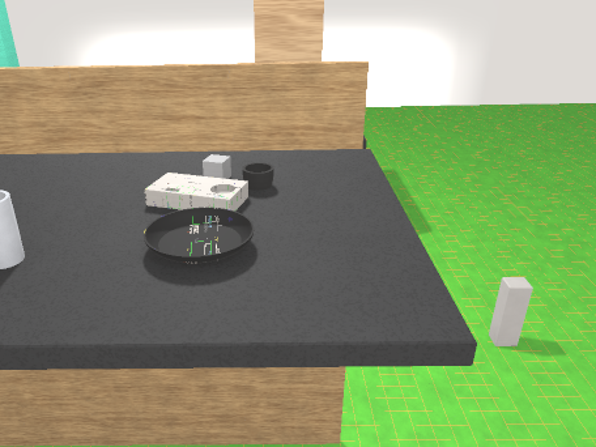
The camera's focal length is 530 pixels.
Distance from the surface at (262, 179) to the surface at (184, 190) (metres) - 0.12 meters
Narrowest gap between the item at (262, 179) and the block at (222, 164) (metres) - 0.03 meters
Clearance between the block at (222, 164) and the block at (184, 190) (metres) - 0.04 meters
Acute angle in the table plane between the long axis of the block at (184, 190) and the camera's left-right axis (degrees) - 15 degrees
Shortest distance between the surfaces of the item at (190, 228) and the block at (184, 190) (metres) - 0.02 meters
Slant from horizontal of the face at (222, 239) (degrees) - 0 degrees
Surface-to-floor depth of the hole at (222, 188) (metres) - 0.01 meters
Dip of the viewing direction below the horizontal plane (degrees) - 26 degrees
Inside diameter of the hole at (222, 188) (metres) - 0.04 meters
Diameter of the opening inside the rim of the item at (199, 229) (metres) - 0.13 meters
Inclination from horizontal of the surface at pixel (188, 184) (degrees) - 0 degrees
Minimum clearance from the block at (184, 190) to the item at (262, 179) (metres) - 0.02 meters
